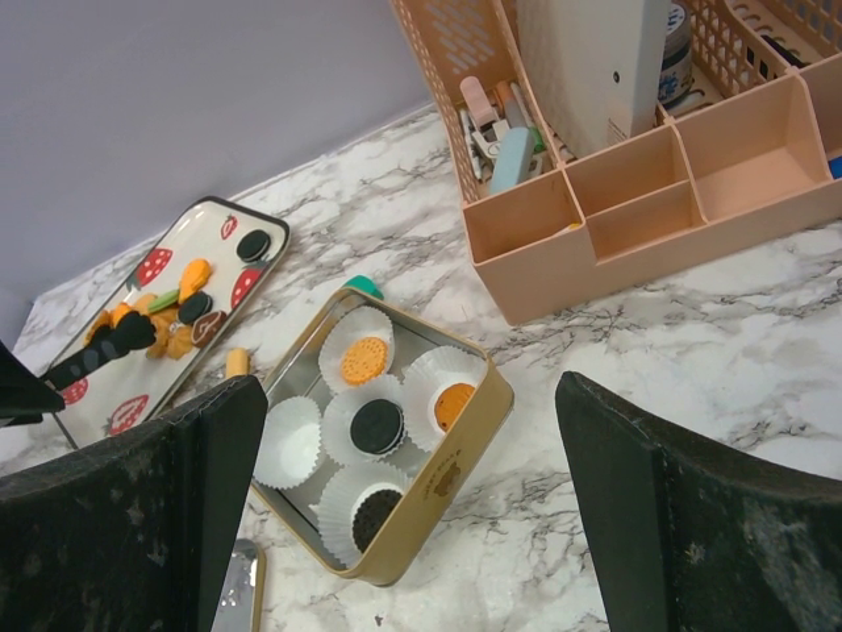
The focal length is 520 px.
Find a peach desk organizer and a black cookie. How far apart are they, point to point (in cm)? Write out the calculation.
Peach desk organizer: at (729, 177), depth ≈ 39.4 cm
Black cookie: at (378, 506), depth ≈ 39.1 cm
Gap in the image plane ≈ 36.9 cm
Depth gap = 39.4 - 39.1 = 0.3 cm
Distance = sqrt(gap in the image plane^2 + depth gap^2) = sqrt(36.9^2 + 0.3^2) = 36.9 cm
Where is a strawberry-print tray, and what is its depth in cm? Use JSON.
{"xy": [129, 389], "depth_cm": 61.9}
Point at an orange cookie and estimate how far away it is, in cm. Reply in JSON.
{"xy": [363, 362], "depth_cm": 46.2}
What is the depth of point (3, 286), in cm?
87.9
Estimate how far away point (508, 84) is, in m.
0.58
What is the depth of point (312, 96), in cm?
66.1
